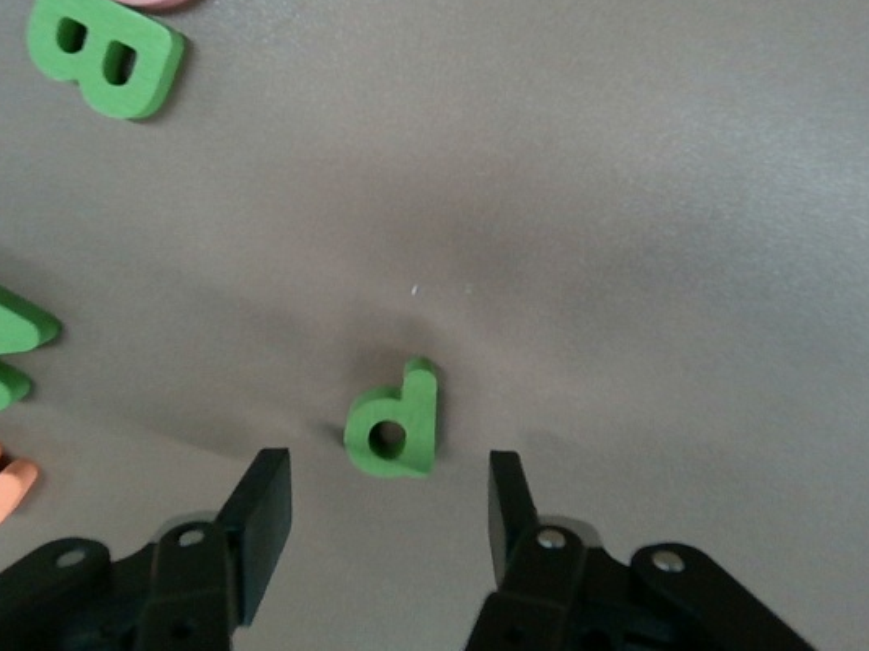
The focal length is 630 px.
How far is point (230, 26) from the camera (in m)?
0.149
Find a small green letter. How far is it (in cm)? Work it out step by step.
Location: (87, 39)
Edges: (80, 88), (121, 5)
Apparent size = sqrt((121 - 80)^2 + (88 - 5)^2) = 93 px
Physical size: about 2.1 cm
Depth = focal length * physical size / apparent size = 630 * 2.1 / 93 = 14.2 cm
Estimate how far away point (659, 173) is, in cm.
15.8
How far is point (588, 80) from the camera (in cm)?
15.2
